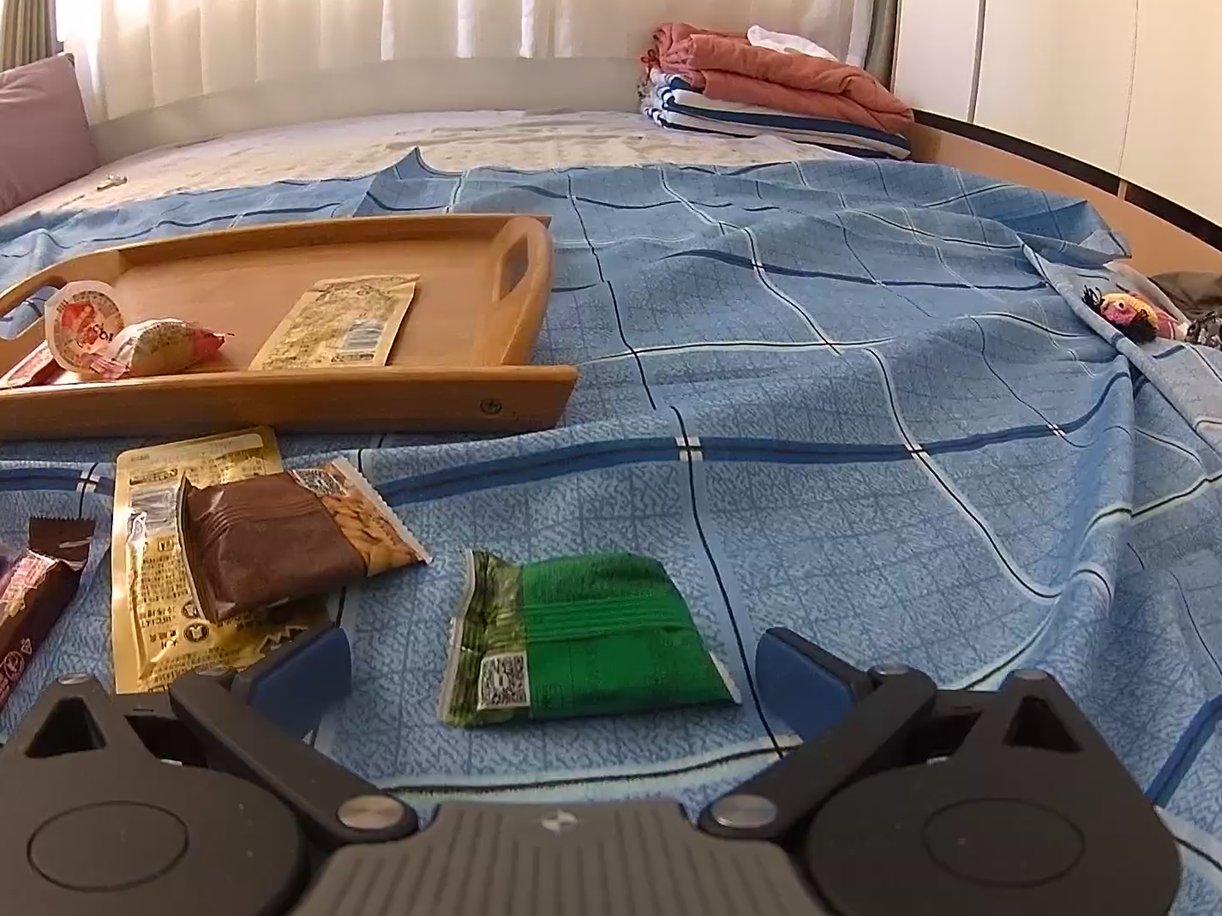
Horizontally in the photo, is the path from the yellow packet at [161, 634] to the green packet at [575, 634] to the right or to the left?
Right
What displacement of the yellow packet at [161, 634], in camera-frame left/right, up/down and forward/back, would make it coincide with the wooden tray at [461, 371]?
Right 7.3 centimetres / up 8.1 centimetres / forward 8.0 centimetres
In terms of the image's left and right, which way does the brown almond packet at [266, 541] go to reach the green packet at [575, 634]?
Right
